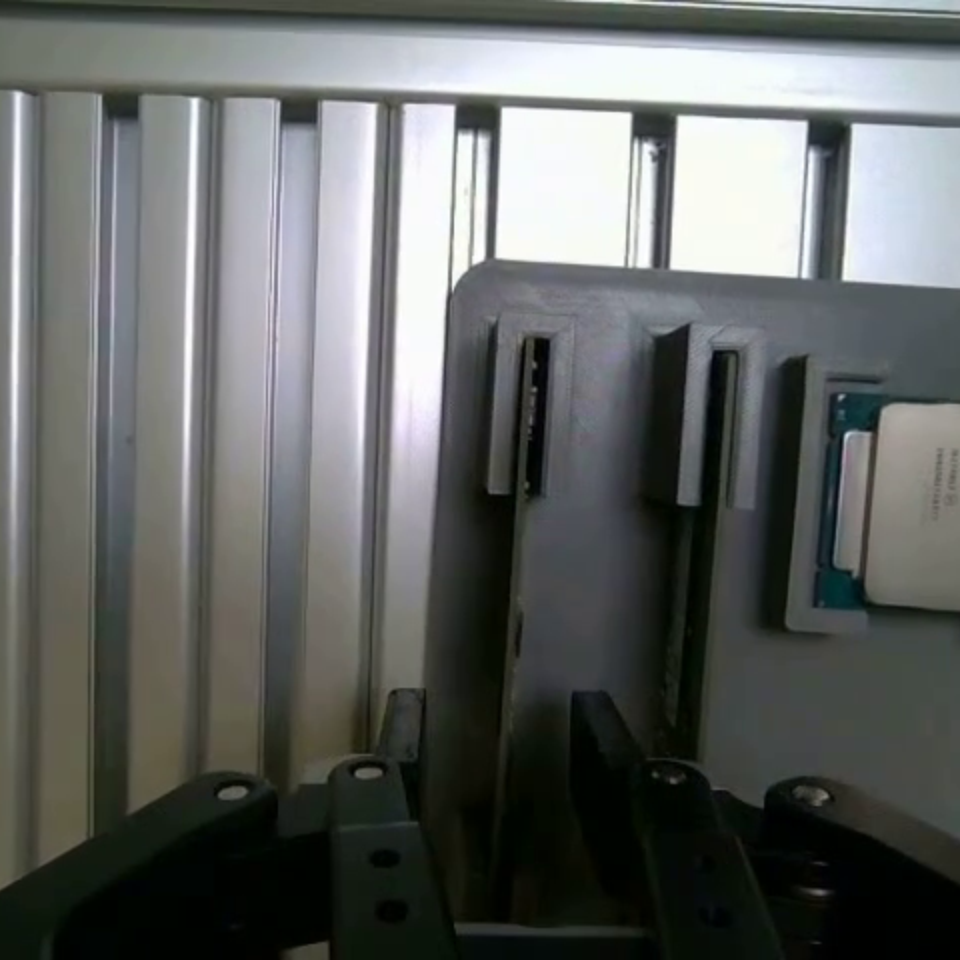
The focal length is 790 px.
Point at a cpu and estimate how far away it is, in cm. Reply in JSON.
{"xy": [955, 505], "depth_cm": 15.9}
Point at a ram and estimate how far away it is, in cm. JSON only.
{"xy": [527, 421], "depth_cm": 15.0}
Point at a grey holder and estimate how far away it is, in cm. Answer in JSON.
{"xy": [599, 543], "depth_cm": 17.4}
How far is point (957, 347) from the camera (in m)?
0.172
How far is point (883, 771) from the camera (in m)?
0.176
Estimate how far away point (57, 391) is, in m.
0.180
